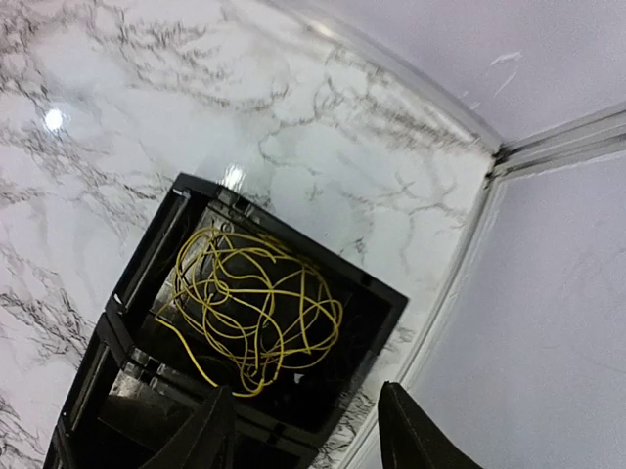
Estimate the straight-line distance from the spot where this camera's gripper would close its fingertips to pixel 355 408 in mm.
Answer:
223

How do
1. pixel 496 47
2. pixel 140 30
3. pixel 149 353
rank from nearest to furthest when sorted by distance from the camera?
pixel 149 353, pixel 496 47, pixel 140 30

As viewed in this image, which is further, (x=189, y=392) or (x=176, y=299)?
(x=176, y=299)

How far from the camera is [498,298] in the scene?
0.29 meters

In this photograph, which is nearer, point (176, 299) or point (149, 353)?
point (149, 353)

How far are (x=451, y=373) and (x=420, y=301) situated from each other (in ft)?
0.28

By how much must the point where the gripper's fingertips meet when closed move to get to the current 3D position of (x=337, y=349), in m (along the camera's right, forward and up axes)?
(0.023, 0.147, -0.036)

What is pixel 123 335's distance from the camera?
187 millimetres

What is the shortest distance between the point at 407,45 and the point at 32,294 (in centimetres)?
43.2

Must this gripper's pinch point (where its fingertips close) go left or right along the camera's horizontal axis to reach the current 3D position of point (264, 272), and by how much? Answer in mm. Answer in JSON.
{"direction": "left", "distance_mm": 33}

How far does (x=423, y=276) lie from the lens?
0.987 feet

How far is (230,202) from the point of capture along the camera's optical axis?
193mm

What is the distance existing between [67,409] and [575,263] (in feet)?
1.42

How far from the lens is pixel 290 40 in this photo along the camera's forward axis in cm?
29.0

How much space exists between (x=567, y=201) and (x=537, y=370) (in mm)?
164

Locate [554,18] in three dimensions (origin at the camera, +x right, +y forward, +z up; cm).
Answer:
(19.3, 17.4, 16.6)

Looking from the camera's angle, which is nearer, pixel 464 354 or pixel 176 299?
pixel 176 299

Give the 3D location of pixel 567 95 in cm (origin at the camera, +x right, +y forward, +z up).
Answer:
(24.4, 22.9, 12.7)

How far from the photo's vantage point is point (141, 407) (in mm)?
243

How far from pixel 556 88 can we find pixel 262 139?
0.912 feet

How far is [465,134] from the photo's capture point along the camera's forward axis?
1.057 ft

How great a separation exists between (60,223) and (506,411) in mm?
404

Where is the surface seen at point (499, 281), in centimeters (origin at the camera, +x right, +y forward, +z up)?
(19.9, 30.4, -5.1)

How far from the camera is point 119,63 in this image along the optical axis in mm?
257

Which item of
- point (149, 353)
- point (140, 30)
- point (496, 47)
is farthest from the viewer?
point (140, 30)

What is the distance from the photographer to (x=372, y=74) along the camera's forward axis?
304 mm

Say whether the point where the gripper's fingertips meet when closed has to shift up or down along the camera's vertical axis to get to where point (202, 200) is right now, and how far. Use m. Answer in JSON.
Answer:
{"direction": "up", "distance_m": 0.074}
